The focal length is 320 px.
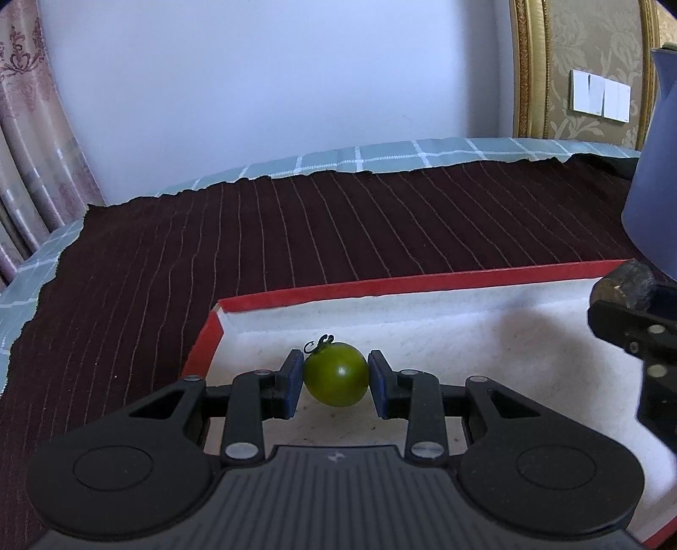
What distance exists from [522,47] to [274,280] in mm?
584

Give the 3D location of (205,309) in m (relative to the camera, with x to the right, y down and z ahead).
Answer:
(-0.108, 0.023, 0.246)

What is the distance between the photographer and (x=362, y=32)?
50.0 cm

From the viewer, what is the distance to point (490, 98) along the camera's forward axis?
0.553 m

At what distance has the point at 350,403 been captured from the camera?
13.6cm

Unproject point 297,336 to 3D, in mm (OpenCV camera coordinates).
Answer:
(-26, 37, 208)

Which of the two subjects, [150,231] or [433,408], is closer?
[433,408]

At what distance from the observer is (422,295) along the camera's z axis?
7.52 inches

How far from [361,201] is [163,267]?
8.82 inches

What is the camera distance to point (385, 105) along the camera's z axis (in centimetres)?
61.3

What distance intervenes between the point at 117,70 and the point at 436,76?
2.655ft

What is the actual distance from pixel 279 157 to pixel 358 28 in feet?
1.201

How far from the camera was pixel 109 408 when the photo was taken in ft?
0.602

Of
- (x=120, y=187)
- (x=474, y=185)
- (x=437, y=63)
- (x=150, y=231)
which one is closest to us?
(x=474, y=185)

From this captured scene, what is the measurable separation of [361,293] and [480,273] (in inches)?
2.99

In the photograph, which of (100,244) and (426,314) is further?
(100,244)

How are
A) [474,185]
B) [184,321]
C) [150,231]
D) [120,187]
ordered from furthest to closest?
1. [120,187]
2. [150,231]
3. [474,185]
4. [184,321]

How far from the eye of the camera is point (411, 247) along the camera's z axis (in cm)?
26.4

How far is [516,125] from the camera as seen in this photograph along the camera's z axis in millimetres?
493

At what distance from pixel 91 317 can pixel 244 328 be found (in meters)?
0.209

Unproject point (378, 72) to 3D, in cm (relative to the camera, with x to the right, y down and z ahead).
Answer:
(9.1, -44.4, 56.1)

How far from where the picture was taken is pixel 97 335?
0.243 metres

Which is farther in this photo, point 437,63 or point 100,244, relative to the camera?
point 437,63
